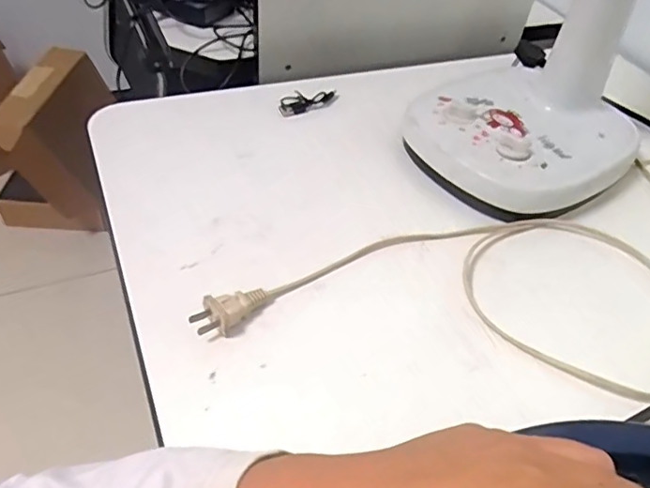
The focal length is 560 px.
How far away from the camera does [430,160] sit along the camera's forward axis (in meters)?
0.502

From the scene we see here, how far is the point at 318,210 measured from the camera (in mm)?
499

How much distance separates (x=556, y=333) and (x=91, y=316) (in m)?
1.217

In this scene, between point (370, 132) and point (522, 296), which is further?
point (370, 132)

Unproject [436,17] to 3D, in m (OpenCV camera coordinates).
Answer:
(0.146, -0.296, 0.727)

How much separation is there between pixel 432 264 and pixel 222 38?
1.333 feet

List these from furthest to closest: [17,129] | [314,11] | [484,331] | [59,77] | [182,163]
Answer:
[59,77] > [17,129] > [314,11] > [182,163] > [484,331]

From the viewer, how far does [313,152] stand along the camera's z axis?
0.551 metres

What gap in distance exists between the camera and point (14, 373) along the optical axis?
134.7 centimetres

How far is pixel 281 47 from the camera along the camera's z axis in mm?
667

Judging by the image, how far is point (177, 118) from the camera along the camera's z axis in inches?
22.45

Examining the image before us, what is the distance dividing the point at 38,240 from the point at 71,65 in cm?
44.4

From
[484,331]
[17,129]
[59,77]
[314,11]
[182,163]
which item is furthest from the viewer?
[59,77]

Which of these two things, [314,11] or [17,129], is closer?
[314,11]

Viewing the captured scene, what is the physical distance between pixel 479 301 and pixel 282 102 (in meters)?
0.300

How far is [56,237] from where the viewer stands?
1406 millimetres

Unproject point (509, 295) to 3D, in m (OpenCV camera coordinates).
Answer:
(0.146, 0.040, 0.436)

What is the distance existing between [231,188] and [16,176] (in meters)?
1.133

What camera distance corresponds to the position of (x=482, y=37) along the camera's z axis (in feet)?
2.496

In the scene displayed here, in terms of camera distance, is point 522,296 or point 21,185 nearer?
point 522,296

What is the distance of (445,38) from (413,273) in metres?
0.437

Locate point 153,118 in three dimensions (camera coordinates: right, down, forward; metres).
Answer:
(-0.172, -0.126, 0.572)

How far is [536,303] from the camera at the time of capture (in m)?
0.433
